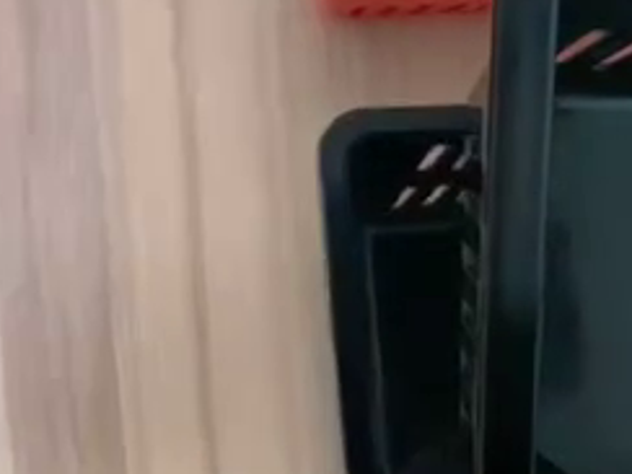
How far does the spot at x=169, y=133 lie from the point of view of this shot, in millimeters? 238
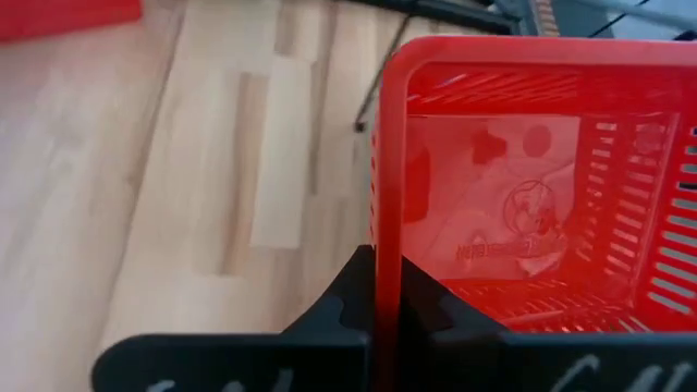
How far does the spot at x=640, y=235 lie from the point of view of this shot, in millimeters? 166
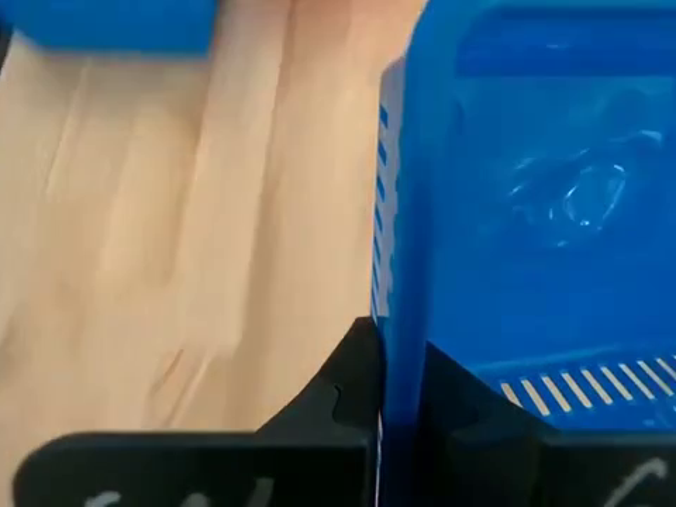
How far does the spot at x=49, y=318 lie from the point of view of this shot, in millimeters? 265
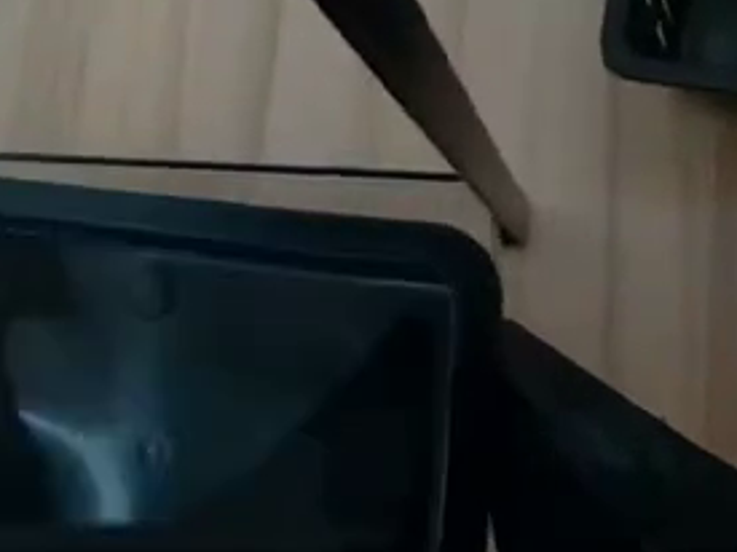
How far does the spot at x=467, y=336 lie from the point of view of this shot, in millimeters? 92
